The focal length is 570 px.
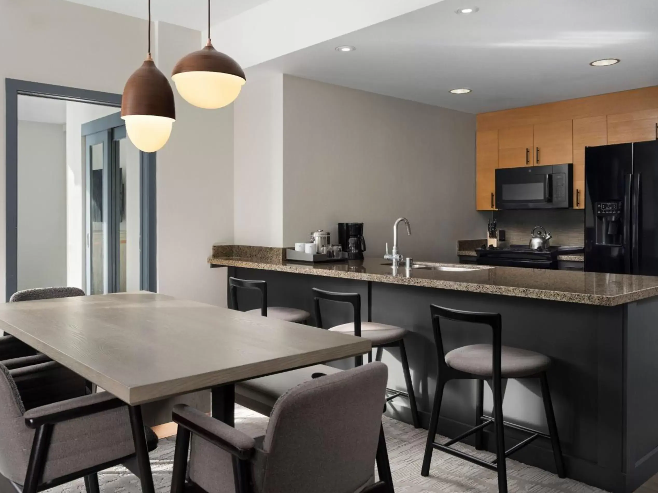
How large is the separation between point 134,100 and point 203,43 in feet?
8.09

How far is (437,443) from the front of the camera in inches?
109

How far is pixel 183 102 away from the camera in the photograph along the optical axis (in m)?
4.34

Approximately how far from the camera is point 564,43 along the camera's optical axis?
3504 millimetres

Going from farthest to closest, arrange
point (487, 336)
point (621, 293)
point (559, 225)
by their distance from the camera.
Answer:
point (559, 225) → point (487, 336) → point (621, 293)

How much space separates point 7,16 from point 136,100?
2.03 m

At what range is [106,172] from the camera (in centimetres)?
521

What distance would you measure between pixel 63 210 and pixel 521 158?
240 inches

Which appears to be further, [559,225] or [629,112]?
[559,225]

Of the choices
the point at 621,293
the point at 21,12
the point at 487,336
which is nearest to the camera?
the point at 621,293

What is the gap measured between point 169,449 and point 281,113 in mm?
2430

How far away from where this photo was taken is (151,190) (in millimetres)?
4251

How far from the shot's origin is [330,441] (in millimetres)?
1408

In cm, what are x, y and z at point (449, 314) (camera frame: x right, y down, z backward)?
(52, 29, -246)

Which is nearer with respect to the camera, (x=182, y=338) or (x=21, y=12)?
(x=182, y=338)

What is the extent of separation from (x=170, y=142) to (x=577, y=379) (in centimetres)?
319

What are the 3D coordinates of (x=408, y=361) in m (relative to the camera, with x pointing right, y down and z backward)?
(0.46, 0.67, -3.31)

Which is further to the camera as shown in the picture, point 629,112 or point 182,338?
point 629,112

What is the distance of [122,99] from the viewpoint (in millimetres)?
2283

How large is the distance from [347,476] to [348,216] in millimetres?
3300

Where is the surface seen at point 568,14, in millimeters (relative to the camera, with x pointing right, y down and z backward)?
(1269, -1234, -3034)

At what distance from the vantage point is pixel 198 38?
4456 mm

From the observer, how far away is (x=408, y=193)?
16.9ft
